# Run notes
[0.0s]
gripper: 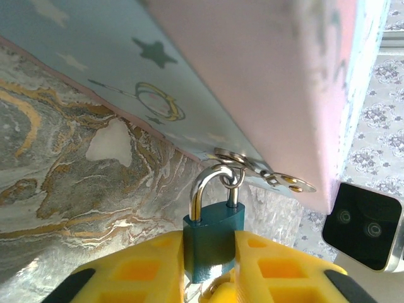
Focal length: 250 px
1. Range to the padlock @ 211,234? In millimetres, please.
Roughly 85 mm
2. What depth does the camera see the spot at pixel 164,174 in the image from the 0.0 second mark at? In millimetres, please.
Roughly 126 mm
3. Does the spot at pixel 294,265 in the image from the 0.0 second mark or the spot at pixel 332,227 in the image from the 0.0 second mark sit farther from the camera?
The spot at pixel 332,227 in the image from the 0.0 second mark
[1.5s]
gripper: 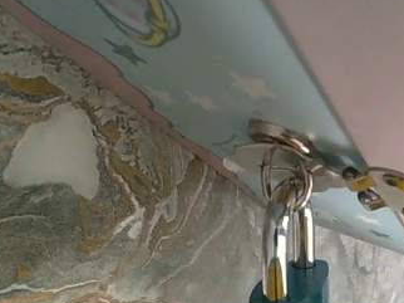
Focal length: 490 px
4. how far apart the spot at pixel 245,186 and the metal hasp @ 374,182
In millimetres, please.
Roughly 65 mm
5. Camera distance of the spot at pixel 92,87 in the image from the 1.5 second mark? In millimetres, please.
Roughly 104 mm
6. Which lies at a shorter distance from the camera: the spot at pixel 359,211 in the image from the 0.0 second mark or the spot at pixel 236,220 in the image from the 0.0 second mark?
The spot at pixel 236,220 in the image from the 0.0 second mark
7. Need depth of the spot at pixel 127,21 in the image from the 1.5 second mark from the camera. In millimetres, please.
Roughly 69 mm
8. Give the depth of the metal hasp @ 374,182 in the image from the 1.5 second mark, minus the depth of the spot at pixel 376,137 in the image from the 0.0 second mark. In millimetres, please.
-529 mm
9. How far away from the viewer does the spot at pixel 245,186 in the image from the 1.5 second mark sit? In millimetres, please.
Roughly 140 mm
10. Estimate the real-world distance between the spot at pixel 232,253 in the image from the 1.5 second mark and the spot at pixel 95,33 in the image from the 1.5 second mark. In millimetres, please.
Roughly 98 mm
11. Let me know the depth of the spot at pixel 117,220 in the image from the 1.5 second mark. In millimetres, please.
Roughly 117 mm
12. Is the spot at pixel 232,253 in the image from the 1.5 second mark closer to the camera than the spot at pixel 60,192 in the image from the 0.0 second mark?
No
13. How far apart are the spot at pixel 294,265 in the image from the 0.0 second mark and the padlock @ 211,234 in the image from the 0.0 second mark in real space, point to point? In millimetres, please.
Roughly 29 mm
